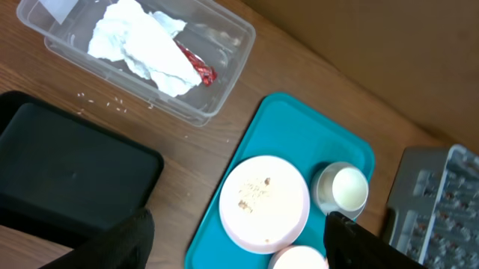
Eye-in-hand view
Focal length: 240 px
distance, fingertips to the black tray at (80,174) ... 427 mm
